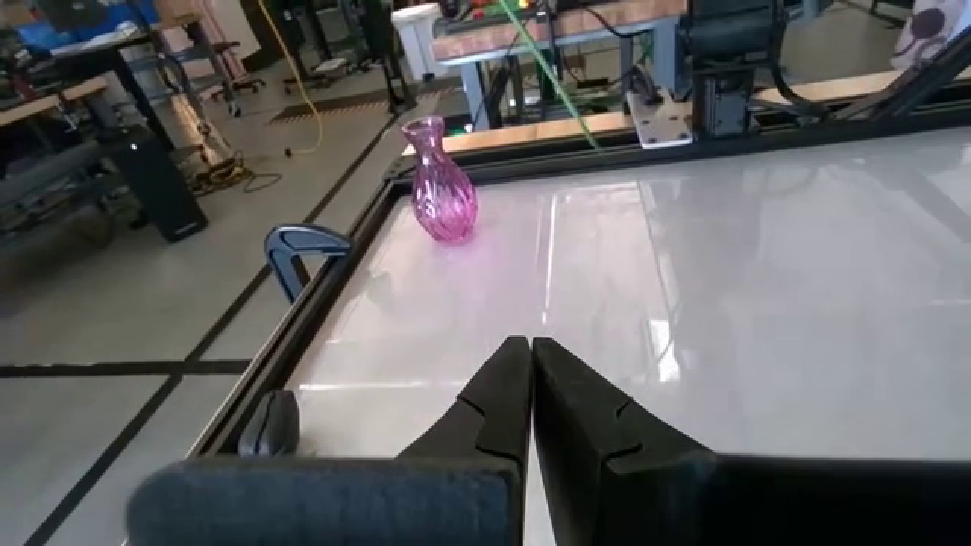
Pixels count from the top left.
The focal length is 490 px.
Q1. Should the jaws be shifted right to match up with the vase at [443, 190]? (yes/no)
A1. No.

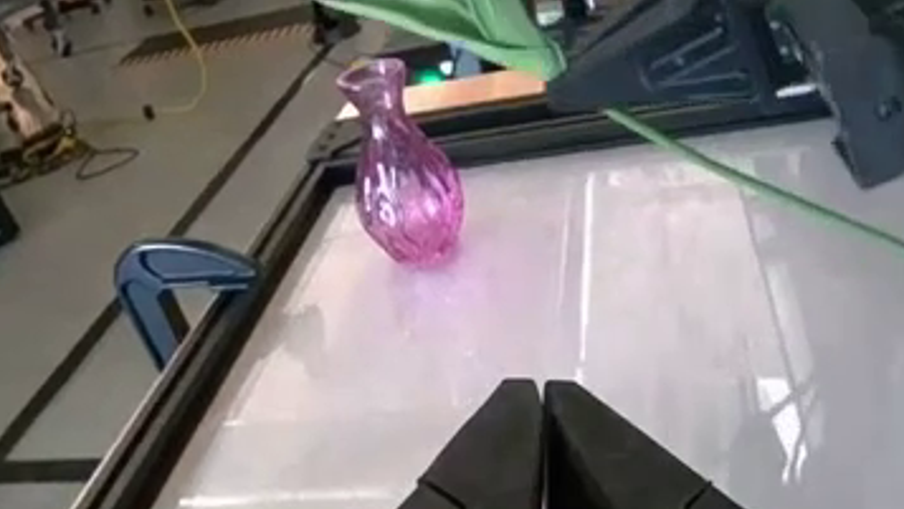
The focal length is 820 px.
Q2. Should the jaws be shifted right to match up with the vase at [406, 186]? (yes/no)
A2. No.

